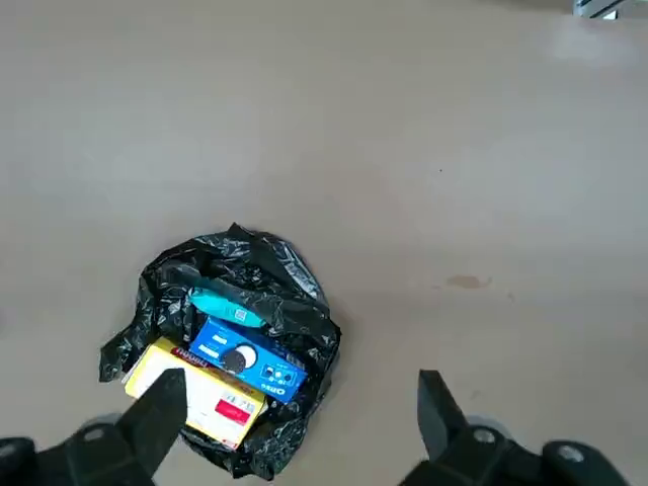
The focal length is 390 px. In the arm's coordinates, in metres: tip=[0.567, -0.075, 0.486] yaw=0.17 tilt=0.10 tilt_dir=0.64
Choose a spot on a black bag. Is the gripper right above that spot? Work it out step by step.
Black bag: pixel (255, 268)
Going straight down, the gripper lands at: (298, 257)
Error right in the picture ≈ -0.060 m
Error up in the picture ≈ -0.009 m
Picture right, in the arm's axes = (cos(yaw), sin(yaw)) = (cos(0.17), sin(0.17)) = (0.986, 0.169)
Picture up, in the arm's axes = (-sin(yaw), cos(yaw)) = (-0.169, 0.986)
Move = error right × picture right + error up × picture up = -0.060 × (0.986, 0.169) + (-0.009) × (-0.169, 0.986) = (-0.058, -0.019) m
Target = tip + move = (0.567, -0.075) + (-0.058, -0.019) = (0.509, -0.094) m
Distance to move = √((-0.058)² + (-0.019)²) = 0.061 m
Lined up (within 0.02 m)? 0.061 ≥ 0.02, so no
